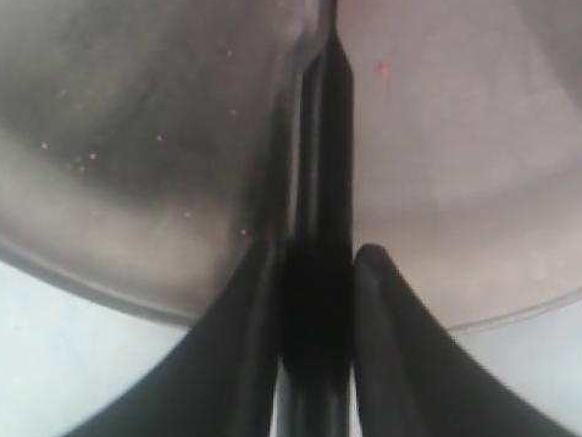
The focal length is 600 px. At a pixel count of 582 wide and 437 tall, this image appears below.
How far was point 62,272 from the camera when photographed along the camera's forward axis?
0.117 m

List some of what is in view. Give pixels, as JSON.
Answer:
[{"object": "black knife", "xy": [320, 140]}]

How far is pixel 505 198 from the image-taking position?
0.133m

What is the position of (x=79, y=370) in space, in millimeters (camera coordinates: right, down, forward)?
(-48, 35, 147)

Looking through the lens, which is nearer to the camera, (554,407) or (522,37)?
(522,37)

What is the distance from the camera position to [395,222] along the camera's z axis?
0.131m

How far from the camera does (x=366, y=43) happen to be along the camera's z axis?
123 mm

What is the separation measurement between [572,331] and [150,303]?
110 millimetres

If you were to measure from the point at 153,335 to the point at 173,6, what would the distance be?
0.075 meters

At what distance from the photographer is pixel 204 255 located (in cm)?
12.3

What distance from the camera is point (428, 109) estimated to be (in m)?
0.128

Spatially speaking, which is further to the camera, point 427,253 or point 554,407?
point 554,407

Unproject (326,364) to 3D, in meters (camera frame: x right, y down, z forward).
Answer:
(0.006, 0.026, 0.112)

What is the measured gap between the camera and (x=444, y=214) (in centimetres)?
13.2

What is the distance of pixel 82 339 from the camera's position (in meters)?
0.145

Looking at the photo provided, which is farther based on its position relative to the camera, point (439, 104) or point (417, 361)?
point (439, 104)

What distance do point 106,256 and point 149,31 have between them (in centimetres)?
4.5

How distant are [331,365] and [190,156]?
49mm
